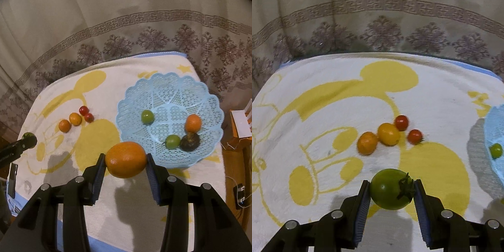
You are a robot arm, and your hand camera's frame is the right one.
> In the actual world, the towel seen at (434, 98) is how far from the green tomato seen at (391, 192)?
29.3 cm
> How much jaw opening does the green tomato seen at (391, 192) require?
3.2 cm
> Can you tell how far the green tomato seen at (391, 192) is from the camera?
10.5 cm
> The towel seen at (434, 98) — depth?
34.3 cm
